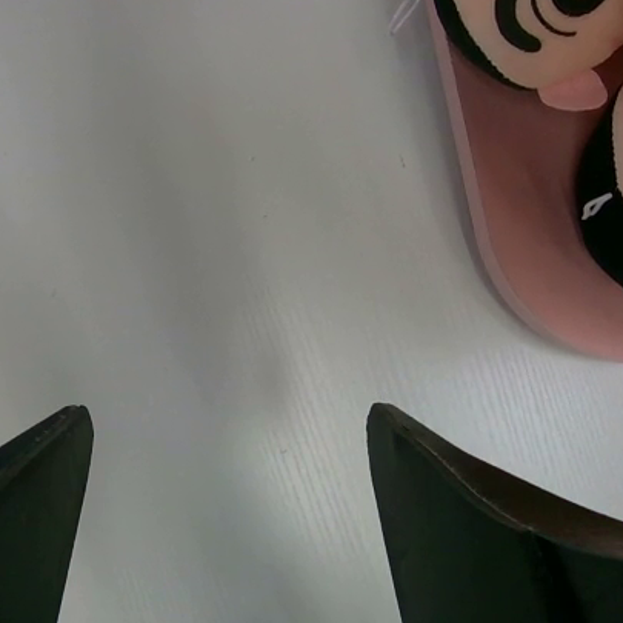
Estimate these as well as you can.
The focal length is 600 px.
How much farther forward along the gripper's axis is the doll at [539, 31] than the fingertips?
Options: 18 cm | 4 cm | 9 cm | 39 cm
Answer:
18 cm
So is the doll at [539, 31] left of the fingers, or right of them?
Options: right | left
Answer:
right
